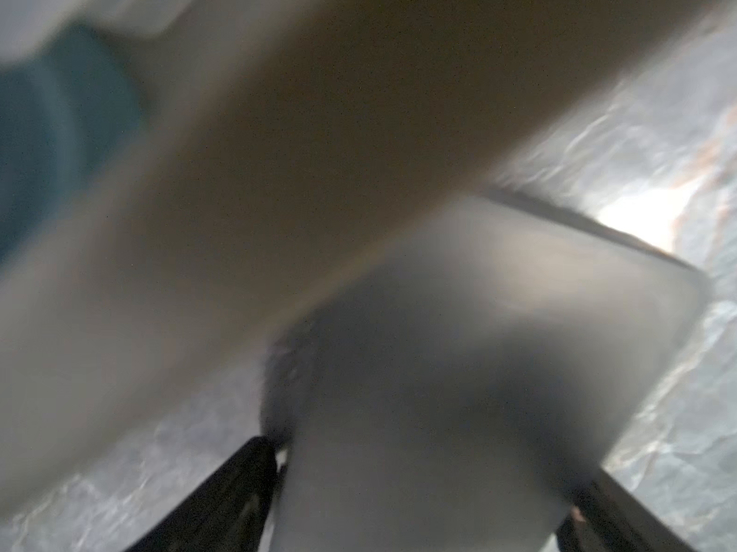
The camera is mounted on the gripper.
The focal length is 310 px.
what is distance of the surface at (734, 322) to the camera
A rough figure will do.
0.08 m

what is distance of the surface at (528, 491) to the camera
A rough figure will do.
0.08 m

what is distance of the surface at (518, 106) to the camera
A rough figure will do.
0.07 m

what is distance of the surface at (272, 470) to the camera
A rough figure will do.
0.10 m

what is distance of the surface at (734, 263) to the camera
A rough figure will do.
0.07 m

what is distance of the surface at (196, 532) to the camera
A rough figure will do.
0.07 m

